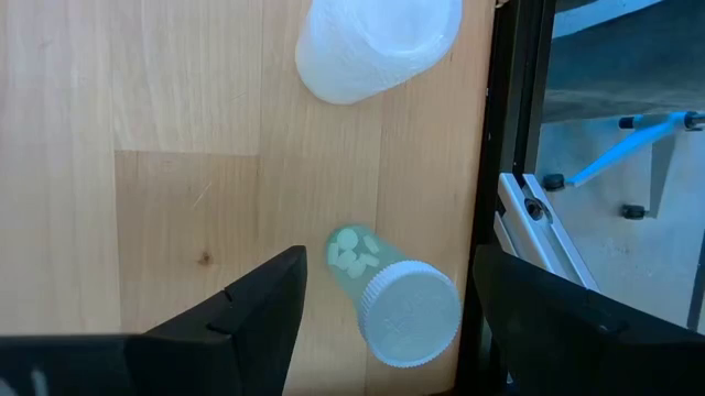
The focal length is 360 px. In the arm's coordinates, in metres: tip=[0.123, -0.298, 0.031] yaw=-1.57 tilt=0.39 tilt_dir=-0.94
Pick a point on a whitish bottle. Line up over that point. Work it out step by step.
Whitish bottle: pixel (375, 44)
Where the gripper would land: (388, 263)
Offset right in the image ≈ -0.013 m
Offset up in the image ≈ 0.056 m
Image right, in the arm's axes = (cos(yaw), sin(yaw)) = (cos(-1.57), sin(-1.57)) = (0.001, -1.000)
Image up, in the arm's axes = (-sin(yaw), cos(yaw)) = (1.000, 0.001)
Move = offset right × image right + offset up × image up = -0.013 × (0.001, -1.000) + 0.056 × (1.000, 0.001) = (0.056, 0.013) m
Goal = tip + move = (0.123, -0.298) + (0.056, 0.013) = (0.179, -0.285) m
Distance to move = √(0.056² + 0.013²) = 0.057 m
Already lined up (within 0.02 m)? 0.057 ≥ 0.02, so no
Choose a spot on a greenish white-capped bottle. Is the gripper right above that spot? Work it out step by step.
Greenish white-capped bottle: pixel (384, 292)
Where the gripper would land: (388, 263)
Offset right in the image ≈ -0.010 m
Offset up in the image ≈ -0.001 m
Image right, in the arm's axes = (cos(yaw), sin(yaw)) = (cos(-1.57), sin(-1.57)) = (0.001, -1.000)
Image up, in the arm's axes = (-sin(yaw), cos(yaw)) = (1.000, 0.001)
Move = offset right × image right + offset up × image up = -0.010 × (0.001, -1.000) + (-0.001) × (1.000, 0.001) = (-0.001, 0.010) m
Goal = tip + move = (0.123, -0.298) + (-0.001, 0.010) = (0.122, -0.288) m
Distance to move = √((-0.001)² + 0.010²) = 0.010 m
Lined up (within 0.02 m)? 0.010 < 0.02, so yes
